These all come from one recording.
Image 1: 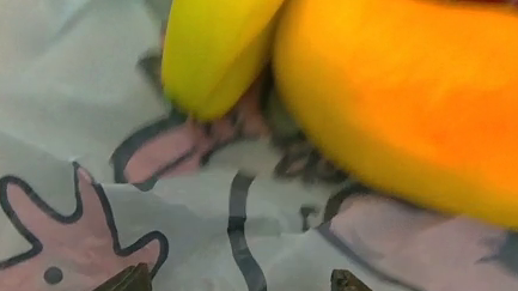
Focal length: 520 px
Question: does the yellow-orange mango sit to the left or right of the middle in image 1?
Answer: right

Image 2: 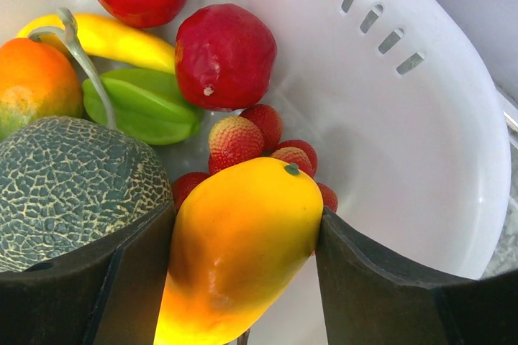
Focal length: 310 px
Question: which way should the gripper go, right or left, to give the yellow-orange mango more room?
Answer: right

